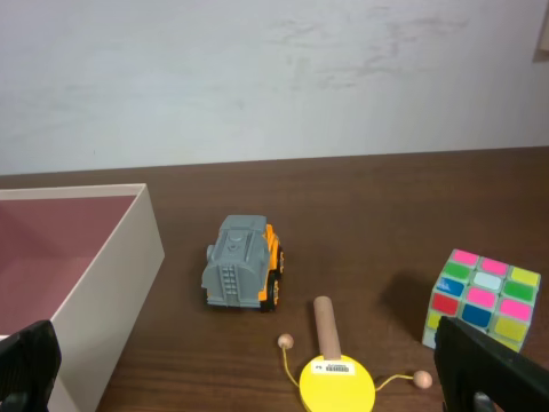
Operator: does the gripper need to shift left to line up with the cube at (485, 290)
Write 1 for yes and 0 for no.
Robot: 0
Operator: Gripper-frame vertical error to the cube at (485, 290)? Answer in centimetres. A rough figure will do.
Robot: 9 down
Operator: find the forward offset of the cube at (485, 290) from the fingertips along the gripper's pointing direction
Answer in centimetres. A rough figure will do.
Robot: 13
